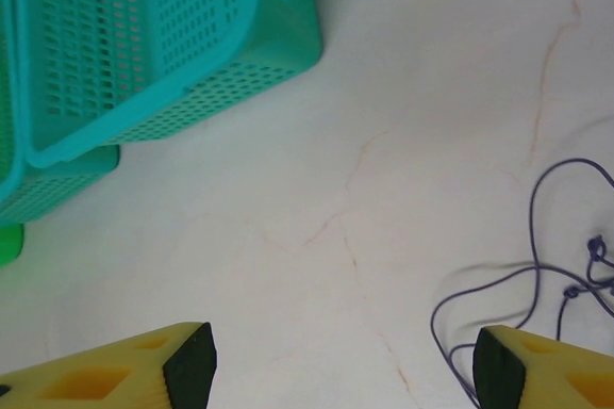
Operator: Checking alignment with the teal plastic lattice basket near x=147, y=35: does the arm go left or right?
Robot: left
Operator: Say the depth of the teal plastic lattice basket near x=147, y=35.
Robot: 40.6cm
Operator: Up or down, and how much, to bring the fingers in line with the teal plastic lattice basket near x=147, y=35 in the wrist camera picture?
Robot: up 2.9cm
